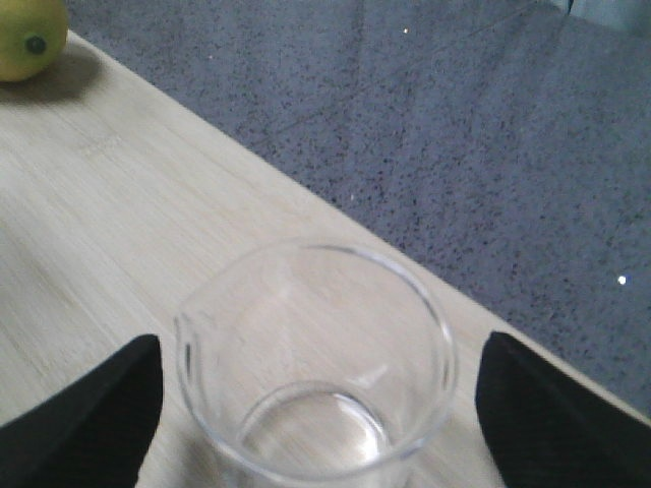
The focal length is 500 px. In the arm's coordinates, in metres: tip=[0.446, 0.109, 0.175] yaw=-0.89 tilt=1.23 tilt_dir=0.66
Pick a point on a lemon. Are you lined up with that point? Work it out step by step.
Lemon: at (33, 24)
Spot straight below the gripper: (327, 438)
Gap right in the picture ≈ -0.132 m
Gap up in the picture ≈ 0.170 m
Picture right, in the arm's axes = (cos(yaw), sin(yaw)) = (cos(-0.89), sin(-0.89)) = (0.629, -0.777)
Picture up, in the arm's axes = (-sin(yaw), cos(yaw)) = (0.777, 0.629)
Move = gap right × picture right + gap up × picture up = -0.132 × (0.629, -0.777) + 0.170 × (0.777, 0.629) = (0.049, 0.209) m
New position = tip + move = (0.446, 0.109) + (0.049, 0.209) = (0.495, 0.318) m
Distance to move = √(0.049² + 0.209²) = 0.215 m
Lined up (within 0.02 m)? 0.215 ≥ 0.02, so no
